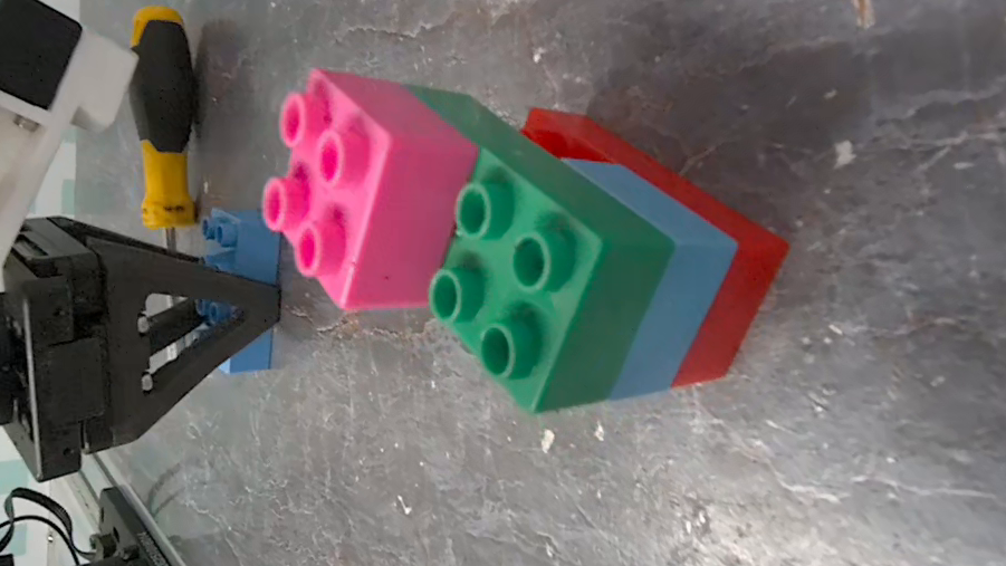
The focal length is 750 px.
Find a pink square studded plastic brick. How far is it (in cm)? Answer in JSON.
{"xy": [360, 203], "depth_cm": 13.0}
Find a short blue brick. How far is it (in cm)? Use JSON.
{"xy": [702, 255], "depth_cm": 13.1}
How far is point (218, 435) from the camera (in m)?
0.382
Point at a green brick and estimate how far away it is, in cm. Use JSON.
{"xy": [553, 269], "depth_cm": 11.5}
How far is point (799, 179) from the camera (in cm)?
14.8
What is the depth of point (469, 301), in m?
0.131
